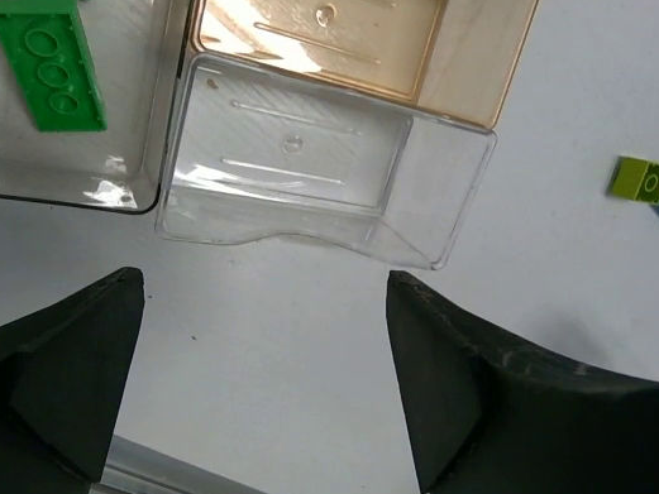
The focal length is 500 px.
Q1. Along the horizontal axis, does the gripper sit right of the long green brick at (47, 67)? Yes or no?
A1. yes

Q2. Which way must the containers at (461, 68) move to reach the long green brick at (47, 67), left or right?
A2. left

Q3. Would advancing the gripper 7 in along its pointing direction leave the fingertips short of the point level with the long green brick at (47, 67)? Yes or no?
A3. no

